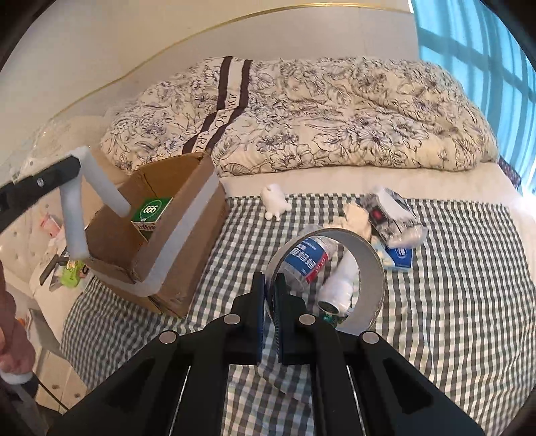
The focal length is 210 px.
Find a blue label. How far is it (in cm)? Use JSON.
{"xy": [308, 256], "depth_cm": 27.6}
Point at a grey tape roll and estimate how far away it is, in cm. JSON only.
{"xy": [369, 303], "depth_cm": 14.0}
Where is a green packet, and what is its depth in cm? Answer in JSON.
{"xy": [146, 217], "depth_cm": 38.6}
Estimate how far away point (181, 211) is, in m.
0.292
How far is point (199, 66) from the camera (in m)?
0.692
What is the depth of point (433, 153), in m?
0.362
